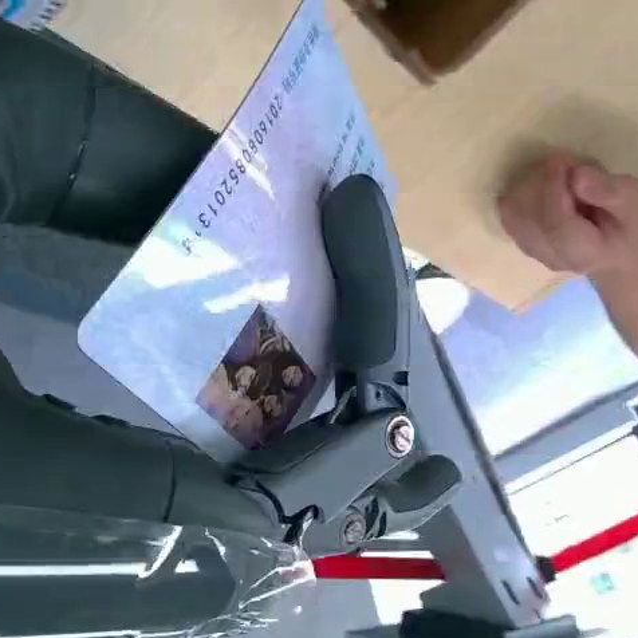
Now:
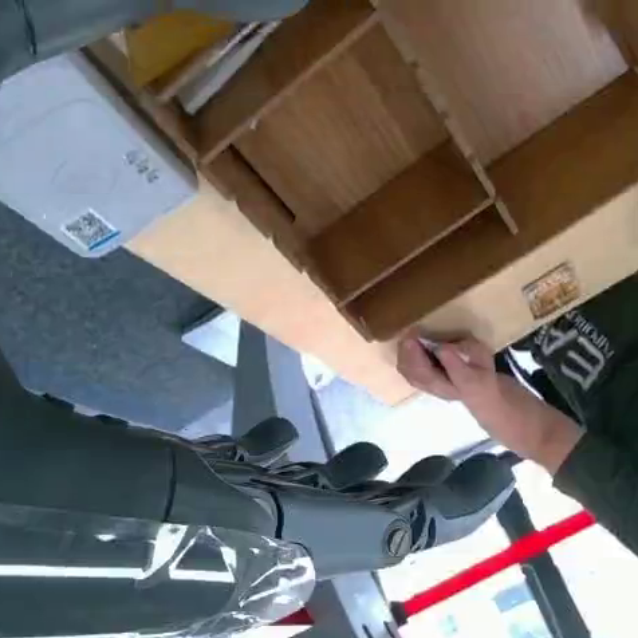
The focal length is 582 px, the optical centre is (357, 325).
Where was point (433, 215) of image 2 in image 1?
out of view
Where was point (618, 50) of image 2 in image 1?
out of view
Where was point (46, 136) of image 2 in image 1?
out of view
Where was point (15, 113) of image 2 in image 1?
out of view
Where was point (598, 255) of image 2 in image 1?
out of view
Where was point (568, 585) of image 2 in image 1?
out of view
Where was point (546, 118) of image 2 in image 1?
out of view
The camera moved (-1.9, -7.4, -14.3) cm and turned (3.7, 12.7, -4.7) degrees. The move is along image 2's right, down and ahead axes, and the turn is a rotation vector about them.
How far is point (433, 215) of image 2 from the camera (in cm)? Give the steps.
Match in image 1: out of view, so can't triangulate
Depth by eye ≈ 30.0 cm
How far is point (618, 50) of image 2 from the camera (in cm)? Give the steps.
Match in image 1: out of view, so can't triangulate
Depth by eye ≈ 29.9 cm
